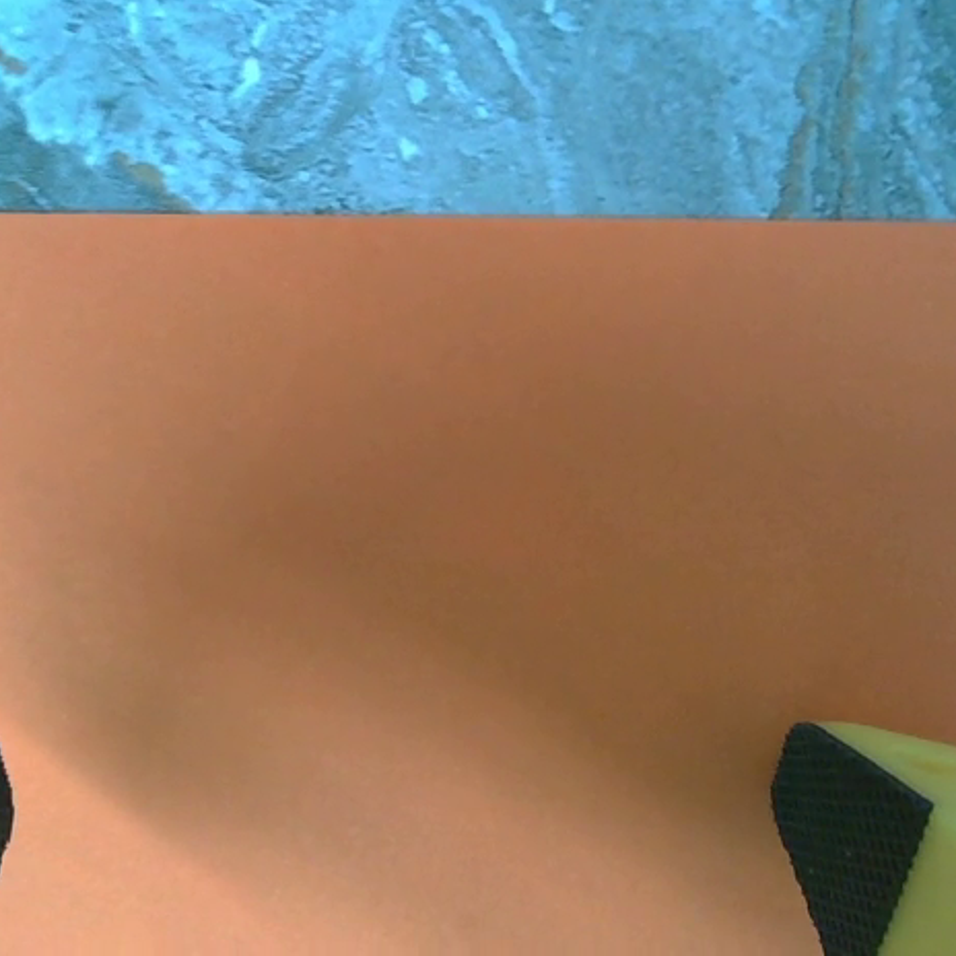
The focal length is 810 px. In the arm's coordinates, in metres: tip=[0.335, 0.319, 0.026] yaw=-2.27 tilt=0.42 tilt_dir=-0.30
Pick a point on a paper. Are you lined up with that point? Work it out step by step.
Paper: pixel (388, 579)
Going straight down, the gripper lands at: (407, 731)
Error right in the image ≈ -0.002 m
Error up in the image ≈ 0.019 m
Image right, in the arm's axes = (cos(yaw), sin(yaw)) = (cos(-2.27), sin(-2.27)) = (-0.644, -0.765)
Image up, in the arm's axes = (-sin(yaw), cos(yaw)) = (0.765, -0.644)
Move = error right × image right + error up × image up = -0.002 × (-0.644, -0.765) + 0.019 × (0.765, -0.644) = (0.016, -0.011) m
Goal = tip + move = (0.335, 0.319) + (0.016, -0.011) = (0.351, 0.308) m
Distance to move = √(0.016² + (-0.011)²) = 0.019 m
Lined up (within 0.02 m)? 0.019 < 0.02, so yes
